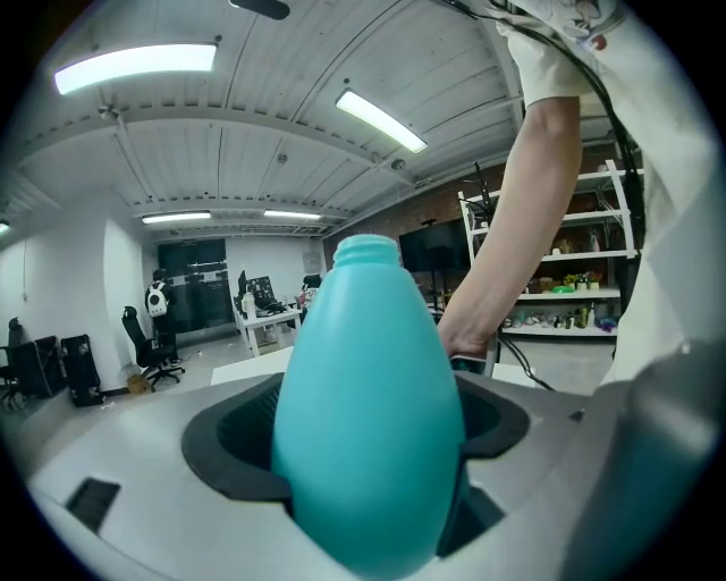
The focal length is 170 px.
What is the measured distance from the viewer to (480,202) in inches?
81.65

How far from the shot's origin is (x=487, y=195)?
1.061 m

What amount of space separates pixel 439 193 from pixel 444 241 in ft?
3.694

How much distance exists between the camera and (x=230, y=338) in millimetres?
3801

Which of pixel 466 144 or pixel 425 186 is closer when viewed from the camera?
pixel 466 144

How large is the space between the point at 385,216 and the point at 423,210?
1.045 meters

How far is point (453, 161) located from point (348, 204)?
277.6cm

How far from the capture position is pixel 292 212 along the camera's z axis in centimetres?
337.8

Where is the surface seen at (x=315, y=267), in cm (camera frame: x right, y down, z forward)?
(-160.0, -80.1, 585.7)

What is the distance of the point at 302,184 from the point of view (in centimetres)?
303.7

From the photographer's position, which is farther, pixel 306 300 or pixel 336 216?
pixel 336 216

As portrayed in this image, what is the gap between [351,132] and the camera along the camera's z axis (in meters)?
1.856

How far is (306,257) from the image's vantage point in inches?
223.22

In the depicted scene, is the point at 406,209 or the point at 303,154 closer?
the point at 303,154

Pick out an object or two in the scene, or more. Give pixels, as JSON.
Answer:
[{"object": "bottle", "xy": [369, 421]}]

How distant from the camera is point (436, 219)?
9.140 feet

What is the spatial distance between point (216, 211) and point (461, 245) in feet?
16.589

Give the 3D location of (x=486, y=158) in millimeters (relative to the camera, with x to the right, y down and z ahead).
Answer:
(2083, -2213, 2072)
